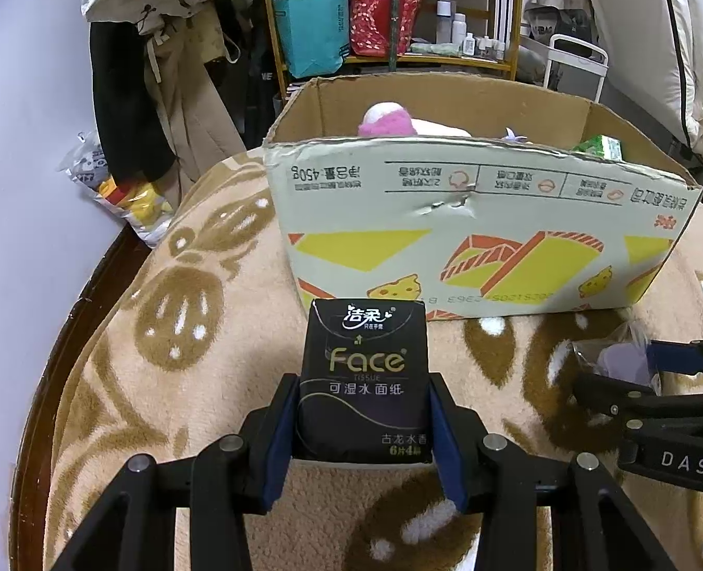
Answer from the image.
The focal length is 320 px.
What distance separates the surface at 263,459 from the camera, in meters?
Maybe 0.070 meters.
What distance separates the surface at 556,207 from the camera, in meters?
Maybe 0.116 meters.
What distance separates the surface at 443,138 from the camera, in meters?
Maybe 0.099 meters.
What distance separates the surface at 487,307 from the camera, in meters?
Maybe 0.171 meters.
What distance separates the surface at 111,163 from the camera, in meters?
Maybe 0.630 meters.
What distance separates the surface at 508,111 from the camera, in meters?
Maybe 0.207 meters.
